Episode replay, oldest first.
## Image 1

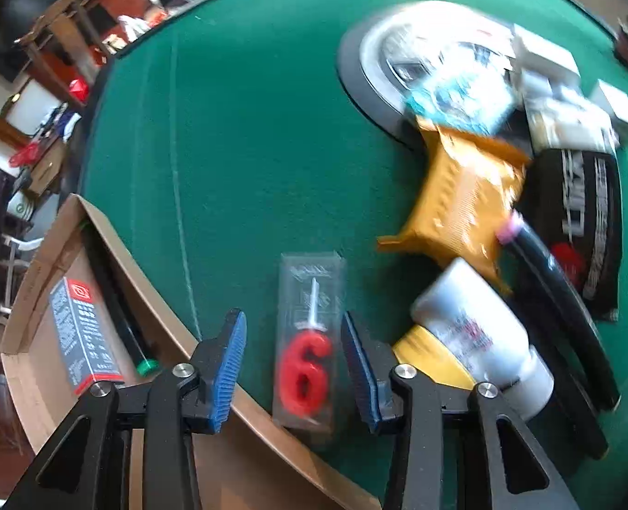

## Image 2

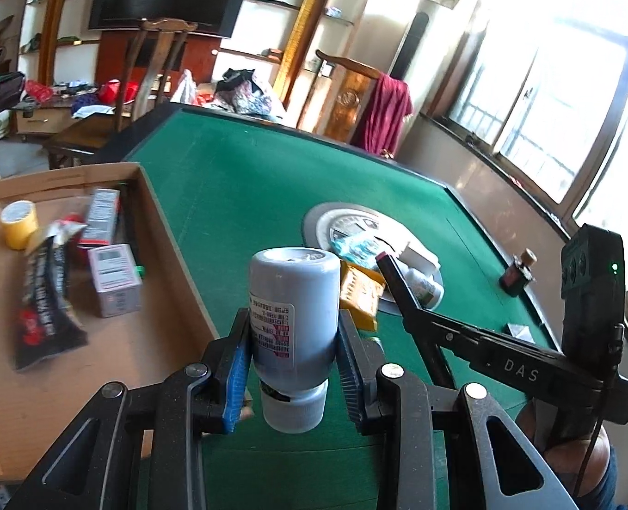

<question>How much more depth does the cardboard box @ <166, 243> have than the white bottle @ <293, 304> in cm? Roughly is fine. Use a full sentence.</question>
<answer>The camera's distance to the cardboard box @ <166, 243> is greater than its distance to the white bottle @ <293, 304> by 14 centimeters.</answer>
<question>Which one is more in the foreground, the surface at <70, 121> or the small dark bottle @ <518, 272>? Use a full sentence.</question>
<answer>Out of the surface at <70, 121> and the small dark bottle @ <518, 272>, closest to the camera is the small dark bottle @ <518, 272>.</answer>
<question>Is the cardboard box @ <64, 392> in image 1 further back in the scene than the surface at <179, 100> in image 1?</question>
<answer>no</answer>
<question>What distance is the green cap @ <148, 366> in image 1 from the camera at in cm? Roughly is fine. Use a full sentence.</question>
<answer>The camera is separated from the green cap @ <148, 366> in image 1 by 14 centimeters.</answer>
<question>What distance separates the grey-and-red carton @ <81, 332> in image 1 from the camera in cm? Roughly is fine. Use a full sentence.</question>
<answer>The camera is separated from the grey-and-red carton @ <81, 332> in image 1 by 14 centimeters.</answer>
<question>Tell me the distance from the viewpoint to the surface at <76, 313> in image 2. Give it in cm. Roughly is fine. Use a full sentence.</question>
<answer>The surface at <76, 313> in image 2 has a depth from the camera of 17 centimeters.</answer>
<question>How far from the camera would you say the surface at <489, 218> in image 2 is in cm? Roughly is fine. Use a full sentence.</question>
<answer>The camera sees the surface at <489, 218> in image 2 at a depth of 149 centimeters.</answer>
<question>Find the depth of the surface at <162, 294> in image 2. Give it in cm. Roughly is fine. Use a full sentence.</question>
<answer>Seen from the camera, the surface at <162, 294> in image 2 lies at a depth of 23 centimeters.</answer>
